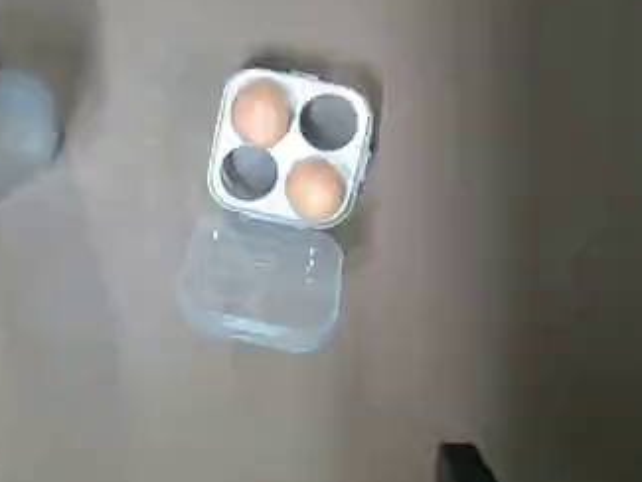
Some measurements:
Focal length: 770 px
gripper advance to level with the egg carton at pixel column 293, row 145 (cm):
38.1
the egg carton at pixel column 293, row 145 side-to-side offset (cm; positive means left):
-2.6
